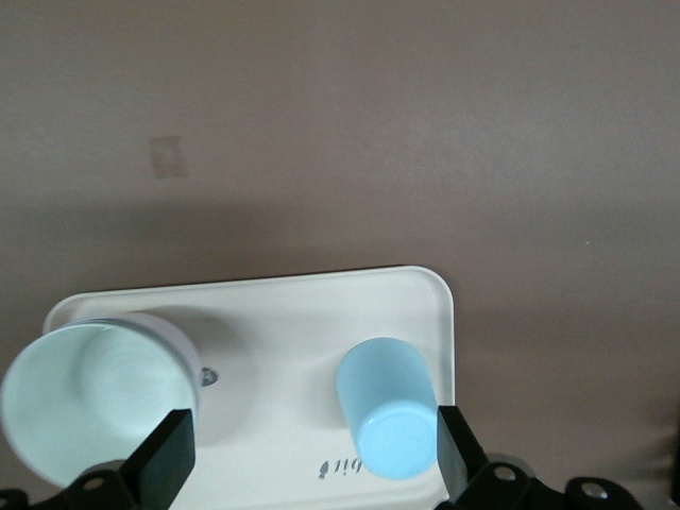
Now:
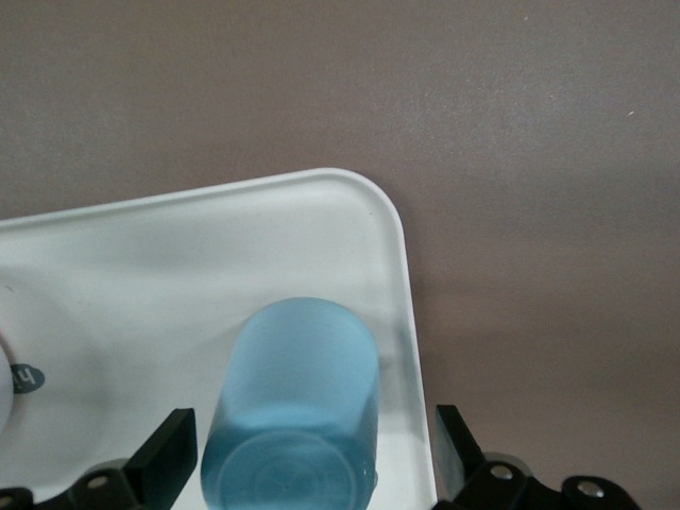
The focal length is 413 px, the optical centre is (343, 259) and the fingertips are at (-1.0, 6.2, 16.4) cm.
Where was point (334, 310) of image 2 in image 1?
[406, 346]
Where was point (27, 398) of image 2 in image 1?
[206, 389]
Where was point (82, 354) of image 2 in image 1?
[244, 363]
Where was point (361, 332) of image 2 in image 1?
[422, 361]
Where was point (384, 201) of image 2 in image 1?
[443, 284]
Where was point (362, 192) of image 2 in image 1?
[430, 278]
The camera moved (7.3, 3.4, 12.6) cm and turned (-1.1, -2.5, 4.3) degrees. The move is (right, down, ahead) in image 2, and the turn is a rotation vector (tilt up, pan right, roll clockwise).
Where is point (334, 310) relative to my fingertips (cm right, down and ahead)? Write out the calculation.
In image 1: (406, 346)
Lens distortion: small
Without the rotation = (406, 346) rotated by (1.1, 2.5, -4.3) degrees = (430, 333)
Parallax in x = 430 - 334 = 96 px
Pixels from centre = 430 - 343 = 87 px
Depth = (focal length × move right - pixels from centre × move ahead) / parallax = (413 × 7.3 - 87 × 12.6) / 96 = (3014.9 - 1096.2) / 96 = 1918.7 / 96 = 20.0 cm
Right of the camera = (x - centre x) × depth / focal length = (334 - 343) × 20.0 / 413 = -0.4 cm
Down from the camera = (y - centre y) × depth / focal length = (310 - 259) × 20.0 / 413 = 2.5 cm
Offset = (right, down, depth) - fingertips = (-0.4, 2.5, 20.0) - (-1.0, 6.2, 16.4) = (0.6, -3.7, 3.6) cm
Between the fingers? no
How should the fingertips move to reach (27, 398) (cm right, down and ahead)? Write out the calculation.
In image 1: (206, 389)
Lens distortion: small
Without the rotation = (206, 389) rotated by (1.1, 2.5, -4.3) degrees = (236, 388)
Parallax in x = 236 - 27 = 209 px
Pixels from centre = 236 - 343 = -107 px
Depth = (focal length × move right - pixels from centre × move ahead) / parallax = (413 × 7.3 - (-107) × 12.6) / 209 = (3014.9 - (-1348.2)) / 209 = 4363.1 / 209 = 20.9 cm
Right of the camera ≈ -16.2 cm
Down from the camera ≈ 7.1 cm
Offset = (right, down, depth) - fingertips = (-16.2, 7.1, 20.9) - (-1.0, 6.2, 16.4) = (-15.2, 0.9, 4.5) cm
Between the fingers? no
